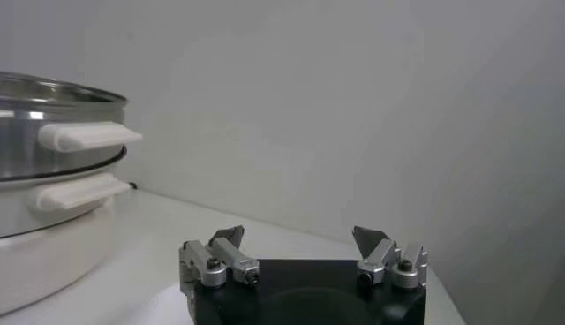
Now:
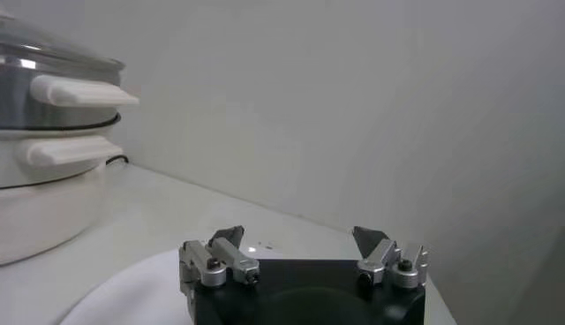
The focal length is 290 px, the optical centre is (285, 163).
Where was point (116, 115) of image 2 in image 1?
[122, 149]
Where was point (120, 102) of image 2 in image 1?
[124, 141]
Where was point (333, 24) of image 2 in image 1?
[329, 41]
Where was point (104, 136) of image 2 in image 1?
[111, 173]
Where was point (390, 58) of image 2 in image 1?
[388, 71]
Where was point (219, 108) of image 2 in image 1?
[222, 130]
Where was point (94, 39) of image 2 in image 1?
[98, 71]
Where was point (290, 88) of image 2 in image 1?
[291, 106]
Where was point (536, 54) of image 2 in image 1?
[535, 57]
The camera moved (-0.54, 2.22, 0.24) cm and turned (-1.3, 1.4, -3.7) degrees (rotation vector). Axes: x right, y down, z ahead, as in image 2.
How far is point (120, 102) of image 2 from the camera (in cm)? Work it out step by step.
Same point in image 1: (124, 141)
Lens distortion: small
Without the rotation = (124, 141) rotated by (1.3, -1.4, 3.7) degrees = (116, 123)
Parallax in y = 123 - 102 = 21 px
Pixels from centre = 123 - 163 = -40 px
Depth = (focal length * move down - pixels from centre * move ahead) / parallax = (290 * 2.22 - (-40) * 0.24) / 21 = (643.8 - (-9.6)) / 21 = 653.4 / 21 = 31.1 cm
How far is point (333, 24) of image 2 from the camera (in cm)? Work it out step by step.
Same point in image 1: (329, 41)
Lens distortion: small
Without the rotation = (329, 41) rotated by (1.3, -1.4, 3.7) degrees = (330, 37)
Parallax in y = 37 - 24 = 13 px
Pixels from centre = 37 - 163 = -126 px
Depth = (focal length * move down - pixels from centre * move ahead) / parallax = (290 * 2.22 - (-126) * 0.24) / 13 = (643.8 - (-30.24)) / 13 = 674.04 / 13 = 51.8 cm
